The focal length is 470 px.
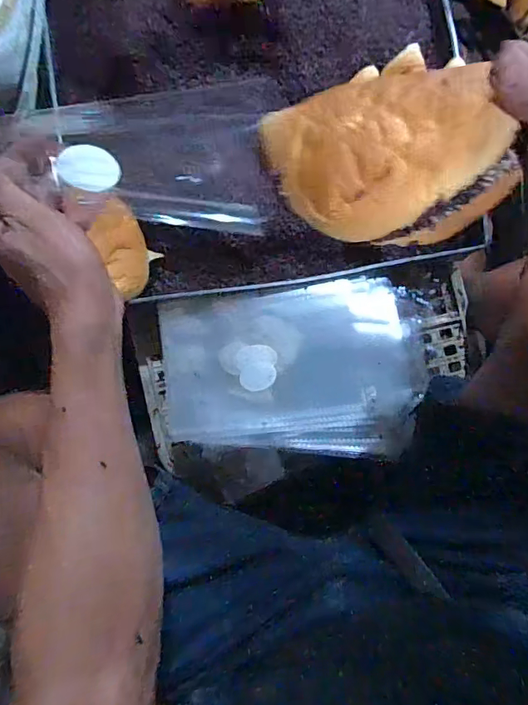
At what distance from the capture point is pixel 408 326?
0.508m

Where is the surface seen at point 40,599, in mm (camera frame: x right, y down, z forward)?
(-123, 136, 271)

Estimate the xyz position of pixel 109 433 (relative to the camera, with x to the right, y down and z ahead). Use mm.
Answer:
(-96, 51, 305)

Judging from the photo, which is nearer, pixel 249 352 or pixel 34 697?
pixel 34 697

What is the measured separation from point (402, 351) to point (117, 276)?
0.302m

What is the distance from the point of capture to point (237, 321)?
1.667ft

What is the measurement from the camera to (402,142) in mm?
222

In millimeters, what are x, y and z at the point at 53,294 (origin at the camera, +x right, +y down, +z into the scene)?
(-127, -36, 298)

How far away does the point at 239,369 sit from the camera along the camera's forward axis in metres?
0.506

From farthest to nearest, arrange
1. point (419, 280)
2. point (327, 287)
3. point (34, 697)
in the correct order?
point (419, 280) → point (327, 287) → point (34, 697)

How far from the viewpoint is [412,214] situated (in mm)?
229

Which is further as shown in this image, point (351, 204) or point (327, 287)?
point (327, 287)

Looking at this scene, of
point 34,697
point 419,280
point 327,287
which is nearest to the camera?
point 34,697

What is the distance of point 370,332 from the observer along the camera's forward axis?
49.0 cm

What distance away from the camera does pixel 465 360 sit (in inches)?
21.69

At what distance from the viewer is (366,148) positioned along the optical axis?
0.225m

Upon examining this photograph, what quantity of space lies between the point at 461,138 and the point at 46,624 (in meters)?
0.331

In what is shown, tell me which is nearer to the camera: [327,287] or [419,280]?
[327,287]

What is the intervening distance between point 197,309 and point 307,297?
11.8cm

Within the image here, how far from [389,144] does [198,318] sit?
1.056ft

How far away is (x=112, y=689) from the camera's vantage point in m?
0.262

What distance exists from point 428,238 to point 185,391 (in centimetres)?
32.5

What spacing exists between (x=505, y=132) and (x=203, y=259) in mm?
374
